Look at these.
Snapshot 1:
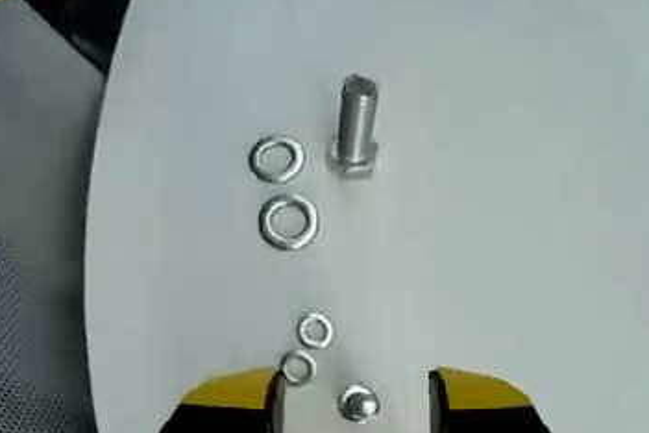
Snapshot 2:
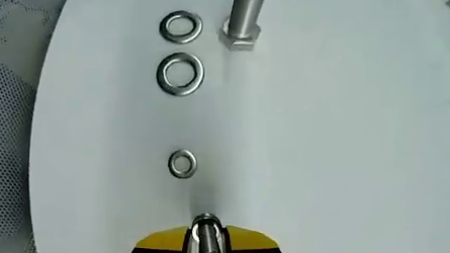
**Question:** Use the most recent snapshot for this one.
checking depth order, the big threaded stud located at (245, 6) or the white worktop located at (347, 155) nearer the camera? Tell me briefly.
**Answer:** The big threaded stud.

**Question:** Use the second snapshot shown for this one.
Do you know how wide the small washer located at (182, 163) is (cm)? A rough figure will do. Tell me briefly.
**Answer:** Close to 2 cm.

